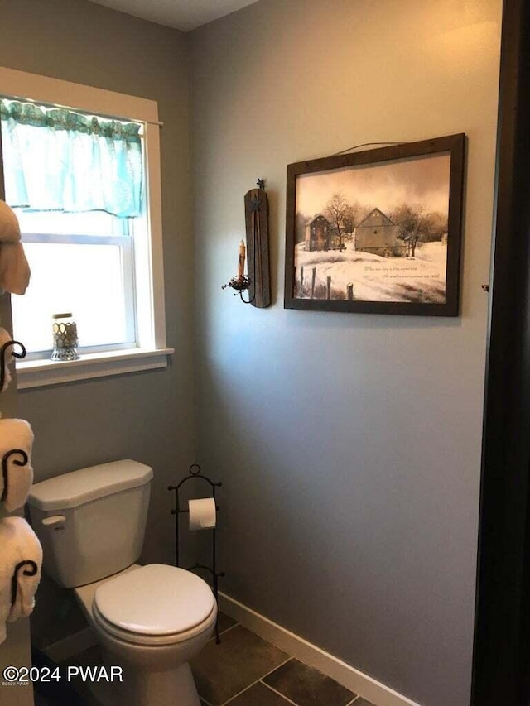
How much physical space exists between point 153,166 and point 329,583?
1.76m

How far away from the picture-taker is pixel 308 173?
6.98ft

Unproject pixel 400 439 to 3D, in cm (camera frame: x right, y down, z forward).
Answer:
(44, 28, 199)

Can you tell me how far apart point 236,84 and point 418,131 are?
865 millimetres

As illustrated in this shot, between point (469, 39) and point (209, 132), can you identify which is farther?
point (209, 132)

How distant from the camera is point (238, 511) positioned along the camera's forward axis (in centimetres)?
258

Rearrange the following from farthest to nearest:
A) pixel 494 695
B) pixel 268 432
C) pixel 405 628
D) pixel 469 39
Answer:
pixel 268 432
pixel 405 628
pixel 469 39
pixel 494 695

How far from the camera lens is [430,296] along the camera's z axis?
6.06 ft

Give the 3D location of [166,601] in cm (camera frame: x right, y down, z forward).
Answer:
(-32, 79, 194)

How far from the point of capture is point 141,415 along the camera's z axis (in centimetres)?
254

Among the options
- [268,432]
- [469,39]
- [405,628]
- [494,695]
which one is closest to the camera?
[494,695]

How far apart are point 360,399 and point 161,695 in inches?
44.7

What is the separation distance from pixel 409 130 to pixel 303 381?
0.94 m

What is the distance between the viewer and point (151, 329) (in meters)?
2.54

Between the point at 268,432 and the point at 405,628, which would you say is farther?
the point at 268,432

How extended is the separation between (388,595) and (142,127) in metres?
1.99

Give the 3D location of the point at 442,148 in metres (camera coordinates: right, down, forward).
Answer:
(0.52, -0.60, 1.77)

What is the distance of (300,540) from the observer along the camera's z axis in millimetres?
2342

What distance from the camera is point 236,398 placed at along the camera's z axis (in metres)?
2.54

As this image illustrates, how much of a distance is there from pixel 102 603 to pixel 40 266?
1.23 meters

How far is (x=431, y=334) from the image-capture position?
187 cm

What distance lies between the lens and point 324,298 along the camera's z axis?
2.13 m

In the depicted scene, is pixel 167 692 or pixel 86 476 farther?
pixel 86 476
